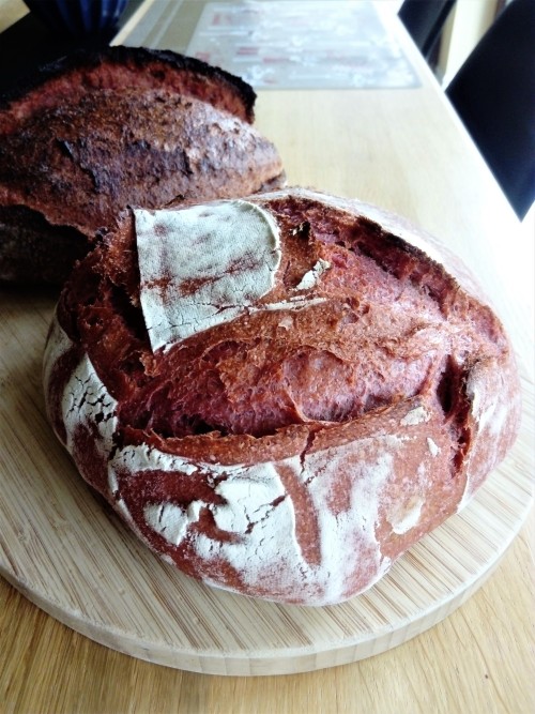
In camera coordinates, the elongated sourdough loaf @ <278, 388> has a depth of 43.9 centimeters.
Seen from the camera, point <452, 390> lies at a depth of 45.7 centimeters.
Looking through the camera, point <253, 534> is about 42.4 centimeters away.
Taking depth into account, point <253, 534> and the elongated sourdough loaf @ <278, 388> are 6.6 centimeters apart.
The estimated depth of point <277, 360> from the camera is 44.1 centimeters.
The distance between the lens and point <525, 346> is 59.2 centimeters.
A string stretched from point <277, 360> to point <452, 390> would measure 8.5 centimeters.
